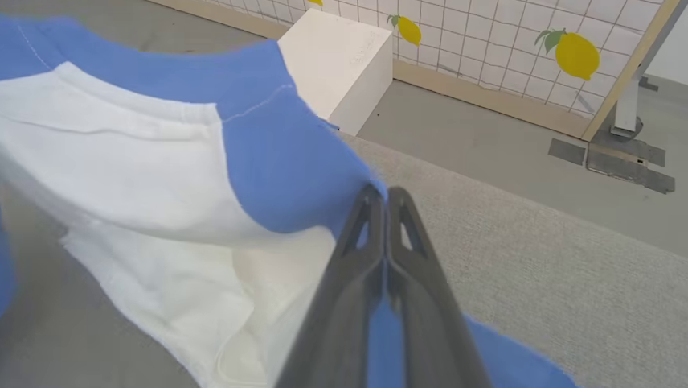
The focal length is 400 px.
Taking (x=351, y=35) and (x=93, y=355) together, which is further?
(x=351, y=35)

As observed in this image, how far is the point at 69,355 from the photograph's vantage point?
0.32m

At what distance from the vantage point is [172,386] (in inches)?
11.84

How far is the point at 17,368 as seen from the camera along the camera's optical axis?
321 millimetres

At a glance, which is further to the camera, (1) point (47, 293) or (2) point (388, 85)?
(2) point (388, 85)

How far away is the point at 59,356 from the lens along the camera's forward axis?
322mm

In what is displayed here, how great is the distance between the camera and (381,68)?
82.9cm

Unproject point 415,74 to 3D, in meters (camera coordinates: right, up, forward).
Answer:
(0.163, 0.270, 0.872)

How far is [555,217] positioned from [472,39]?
1.602 feet

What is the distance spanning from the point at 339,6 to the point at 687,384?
2.686 ft

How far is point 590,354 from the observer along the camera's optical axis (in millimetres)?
283

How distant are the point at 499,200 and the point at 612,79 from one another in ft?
1.51

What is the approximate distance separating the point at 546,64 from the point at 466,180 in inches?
17.41

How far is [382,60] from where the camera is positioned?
82.3 cm

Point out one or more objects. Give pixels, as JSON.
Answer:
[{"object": "garment", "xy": [113, 162]}]

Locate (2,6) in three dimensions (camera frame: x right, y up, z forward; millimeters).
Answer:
(-1140, 622, 1299)

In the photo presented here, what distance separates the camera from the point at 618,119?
712mm
